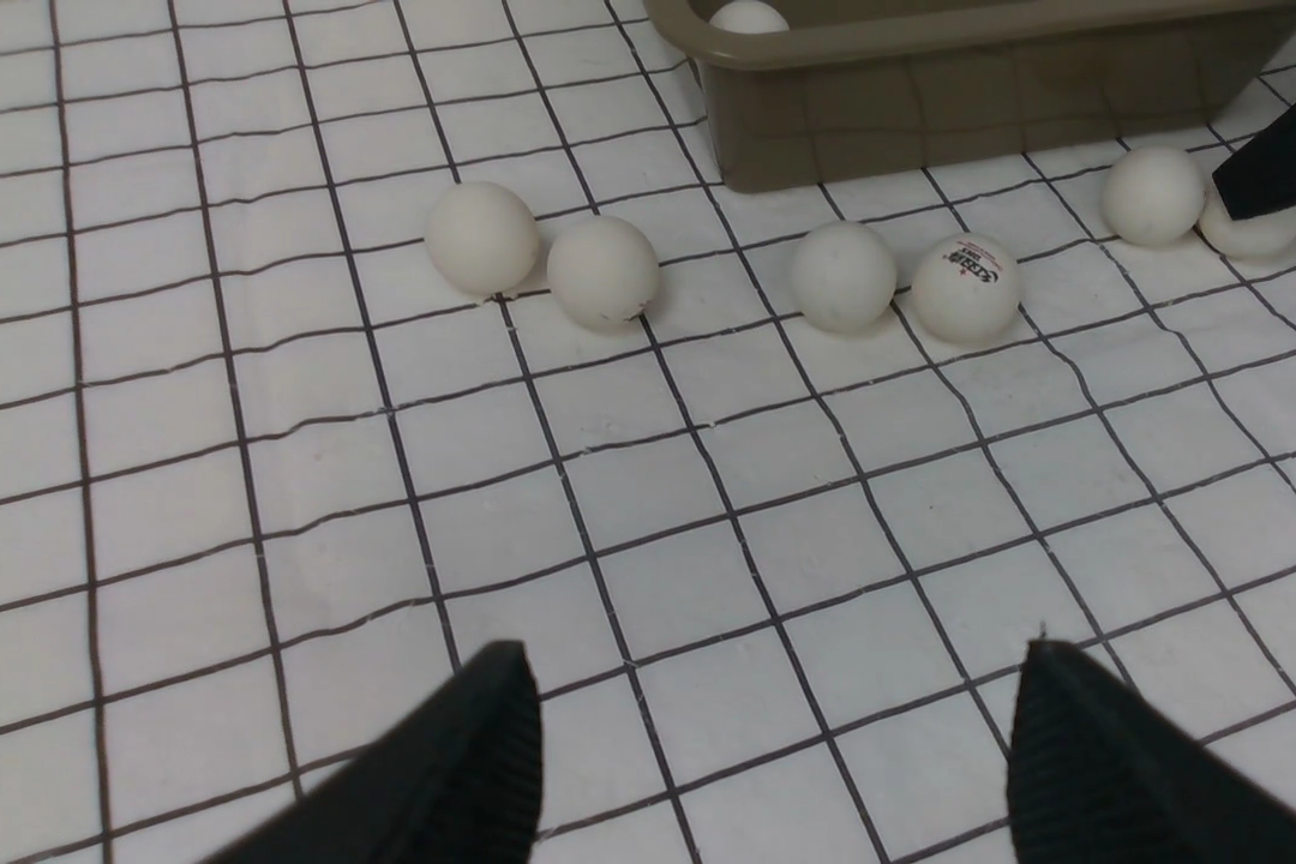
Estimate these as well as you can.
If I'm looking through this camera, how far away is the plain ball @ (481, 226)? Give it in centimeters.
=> Estimated at 39.2 centimeters.
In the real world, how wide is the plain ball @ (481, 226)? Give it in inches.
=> About 1.6 inches across.
